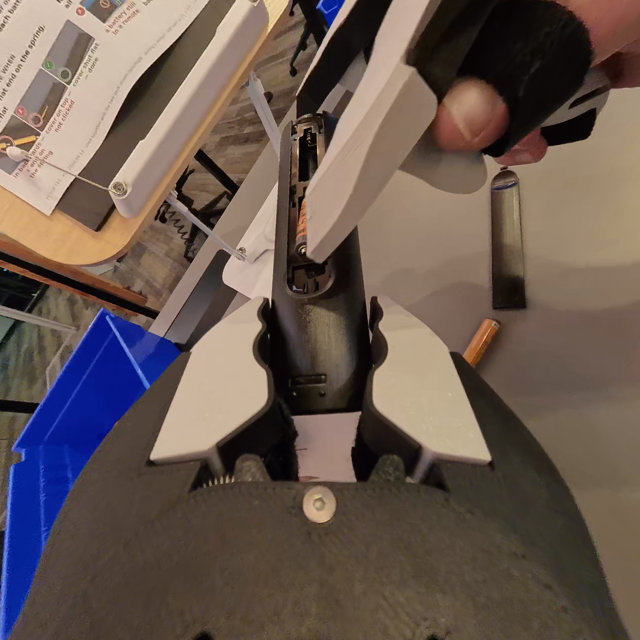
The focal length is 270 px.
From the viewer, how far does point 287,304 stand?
0.111 metres

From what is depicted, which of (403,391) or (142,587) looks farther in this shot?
(403,391)

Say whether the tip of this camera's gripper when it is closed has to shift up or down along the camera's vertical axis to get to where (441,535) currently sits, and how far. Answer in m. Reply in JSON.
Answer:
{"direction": "down", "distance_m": 0.046}

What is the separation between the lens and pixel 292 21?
3.228 m

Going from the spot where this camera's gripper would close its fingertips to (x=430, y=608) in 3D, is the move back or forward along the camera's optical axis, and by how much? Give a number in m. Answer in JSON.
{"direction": "back", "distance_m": 0.105}

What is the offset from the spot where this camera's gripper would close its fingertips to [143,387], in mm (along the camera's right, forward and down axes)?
(-279, 281, 118)

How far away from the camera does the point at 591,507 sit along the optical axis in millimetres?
139

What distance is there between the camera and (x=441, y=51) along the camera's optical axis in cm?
6.4

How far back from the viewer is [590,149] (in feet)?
0.669

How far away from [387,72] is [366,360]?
87mm

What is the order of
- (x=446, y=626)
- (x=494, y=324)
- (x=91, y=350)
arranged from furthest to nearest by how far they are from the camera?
(x=91, y=350), (x=494, y=324), (x=446, y=626)

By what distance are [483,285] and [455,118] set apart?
0.538ft

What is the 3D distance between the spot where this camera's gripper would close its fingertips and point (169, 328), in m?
0.404

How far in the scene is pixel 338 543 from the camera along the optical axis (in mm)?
44

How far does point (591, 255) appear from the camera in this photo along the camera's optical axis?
17.9cm

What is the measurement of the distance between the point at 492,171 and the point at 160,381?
301mm

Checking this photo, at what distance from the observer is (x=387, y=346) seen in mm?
93

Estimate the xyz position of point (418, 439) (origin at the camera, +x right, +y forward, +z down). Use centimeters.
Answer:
(2.3, 6.4, 2.8)

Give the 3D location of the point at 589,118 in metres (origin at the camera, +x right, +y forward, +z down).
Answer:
(0.111, 0.111, -0.083)

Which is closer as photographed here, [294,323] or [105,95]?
[294,323]

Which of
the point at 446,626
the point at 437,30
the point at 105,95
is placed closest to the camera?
the point at 446,626

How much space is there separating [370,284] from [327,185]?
19.0cm

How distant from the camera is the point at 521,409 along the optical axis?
0.169 meters

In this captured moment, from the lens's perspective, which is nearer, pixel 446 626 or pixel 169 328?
pixel 446 626

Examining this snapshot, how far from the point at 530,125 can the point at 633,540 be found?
191 millimetres

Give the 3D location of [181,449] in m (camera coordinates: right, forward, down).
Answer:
(-0.032, 0.062, 0.030)

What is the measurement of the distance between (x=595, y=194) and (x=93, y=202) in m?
0.380
